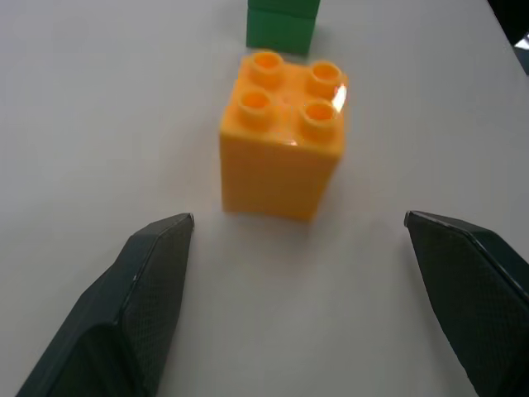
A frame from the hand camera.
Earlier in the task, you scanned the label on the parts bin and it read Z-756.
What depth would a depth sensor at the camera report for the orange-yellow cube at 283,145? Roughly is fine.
8 cm.
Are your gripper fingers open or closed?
Your gripper fingers are open.
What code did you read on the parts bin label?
The parts bin label read Z-756.
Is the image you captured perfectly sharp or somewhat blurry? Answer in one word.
Blurry
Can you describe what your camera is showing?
An orange toy building block with four studs on top sits on a pale grey surface between two dark gripper fingers, with part of a green object behind it.
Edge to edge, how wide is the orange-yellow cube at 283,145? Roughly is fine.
3 cm.
